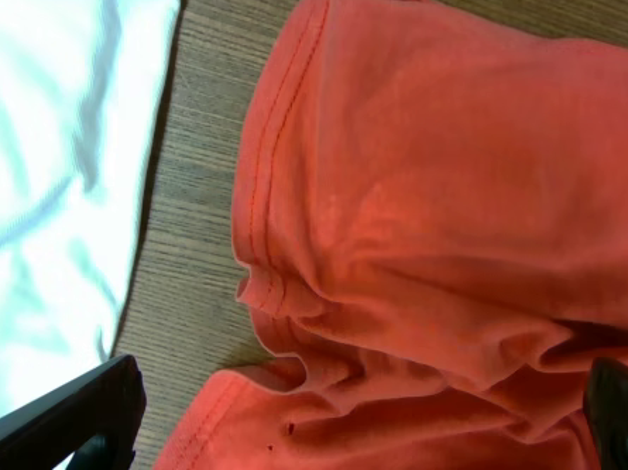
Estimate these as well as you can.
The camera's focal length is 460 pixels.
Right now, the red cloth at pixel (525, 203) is 122 mm from the gripper tips.
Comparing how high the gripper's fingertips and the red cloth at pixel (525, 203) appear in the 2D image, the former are lower.
